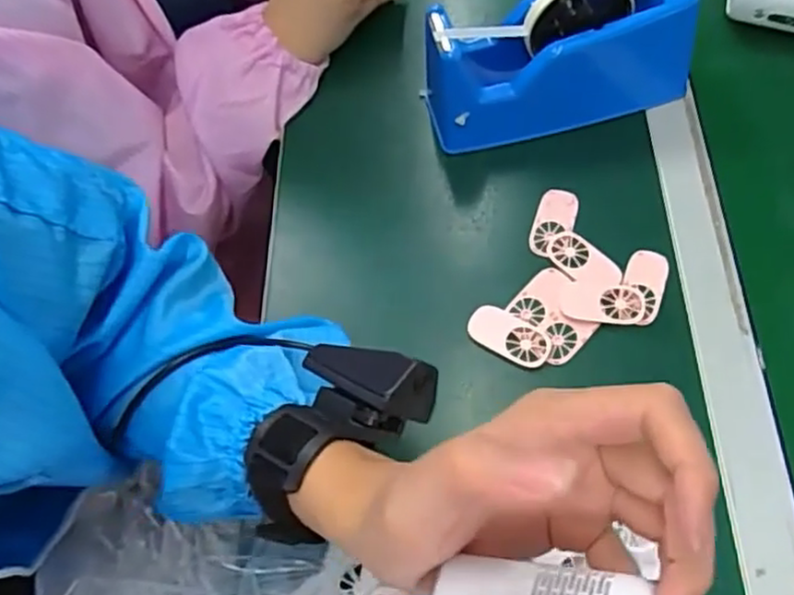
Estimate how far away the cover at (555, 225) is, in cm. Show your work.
Edges: (564, 190), (543, 258)
Actual span ≈ 5.3 cm
Span in the image = √((564 - 543)² + (258 - 190)²) = 71 px
Focal length ≈ 680 px
Depth = focal length × actual span / span in the image = 680 × 5.3 / 71 = 50.8 cm
